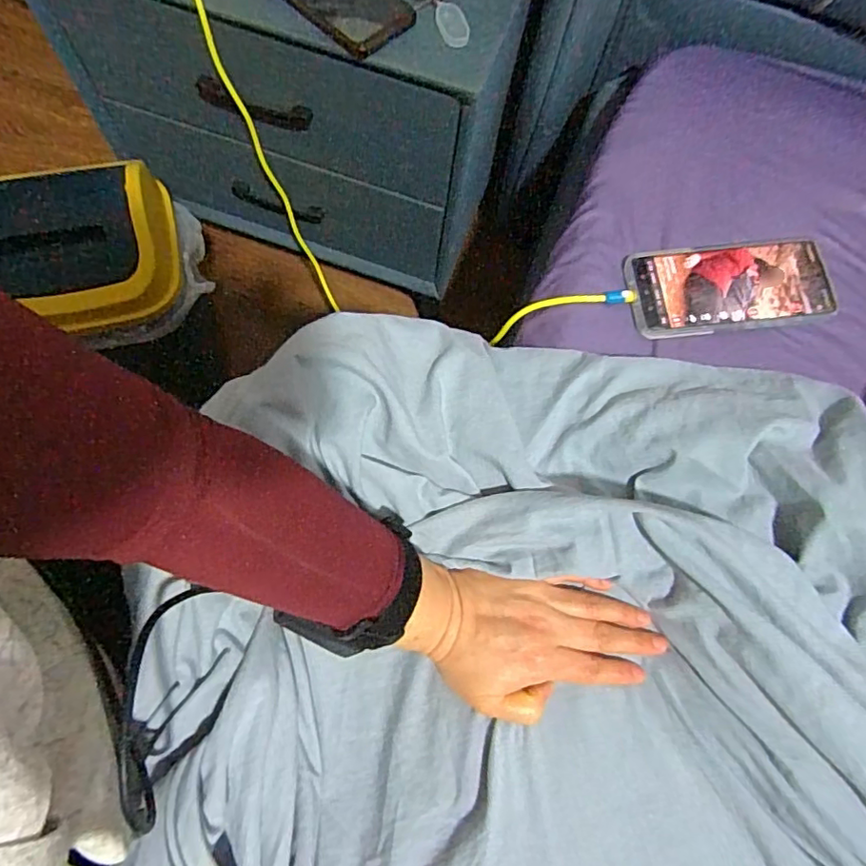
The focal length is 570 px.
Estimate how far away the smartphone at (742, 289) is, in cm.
49.8
